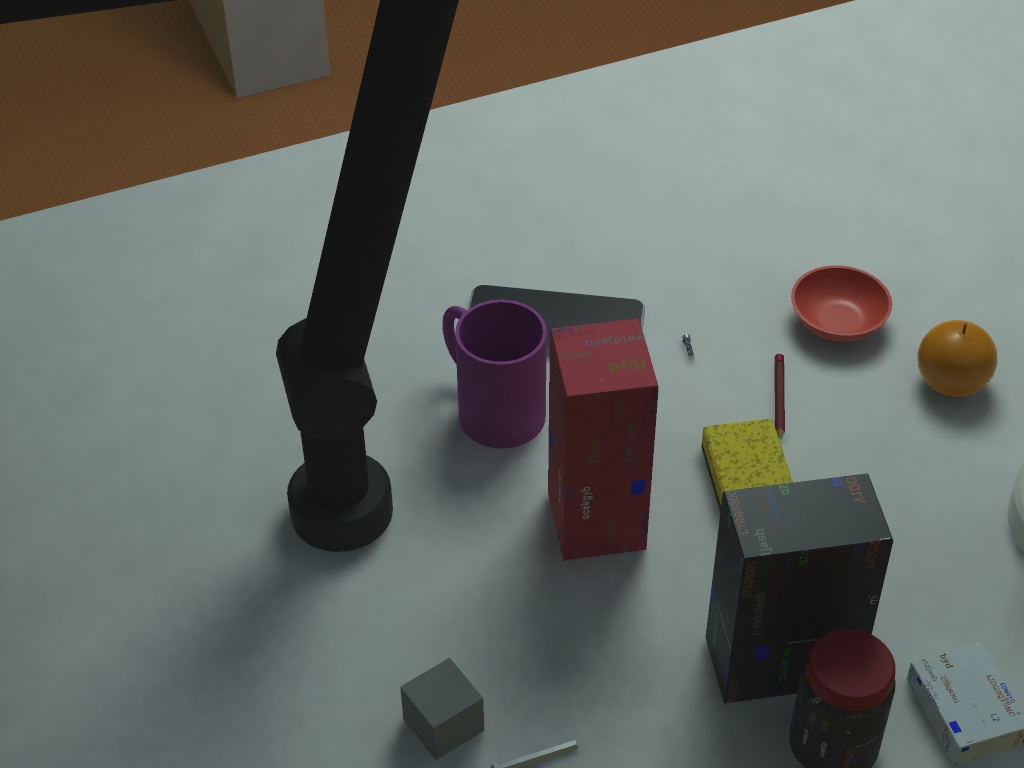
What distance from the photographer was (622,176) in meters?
1.75

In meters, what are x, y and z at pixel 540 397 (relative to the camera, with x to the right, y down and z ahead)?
(0.023, 0.011, 1.493)

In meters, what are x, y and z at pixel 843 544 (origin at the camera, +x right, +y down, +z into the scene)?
(0.221, 0.107, 1.222)

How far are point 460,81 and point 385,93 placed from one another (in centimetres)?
194.0

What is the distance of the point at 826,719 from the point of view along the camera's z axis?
1241 mm

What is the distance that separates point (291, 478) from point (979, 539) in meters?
0.55

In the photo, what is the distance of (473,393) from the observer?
4.836 feet

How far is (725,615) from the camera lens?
4.251 ft

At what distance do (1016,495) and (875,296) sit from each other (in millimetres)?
253

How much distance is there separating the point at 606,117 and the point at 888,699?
0.76 metres

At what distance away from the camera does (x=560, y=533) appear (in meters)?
1.43

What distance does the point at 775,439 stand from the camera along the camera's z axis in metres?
1.48

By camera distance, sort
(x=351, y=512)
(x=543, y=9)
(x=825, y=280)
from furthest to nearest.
(x=543, y=9)
(x=825, y=280)
(x=351, y=512)

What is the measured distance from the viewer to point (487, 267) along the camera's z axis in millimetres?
1661

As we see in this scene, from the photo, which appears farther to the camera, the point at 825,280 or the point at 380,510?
the point at 825,280

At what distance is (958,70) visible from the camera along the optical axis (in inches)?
73.03

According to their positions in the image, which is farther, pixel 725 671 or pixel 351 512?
pixel 351 512
